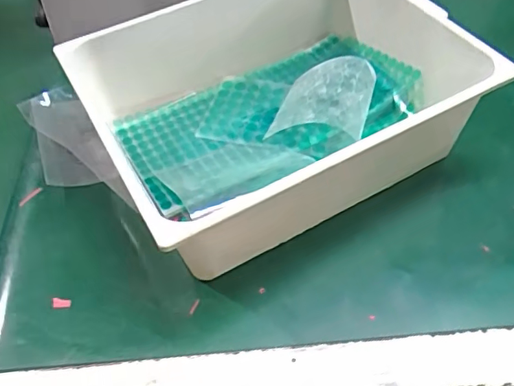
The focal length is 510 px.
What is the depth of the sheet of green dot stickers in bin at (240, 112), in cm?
56.8
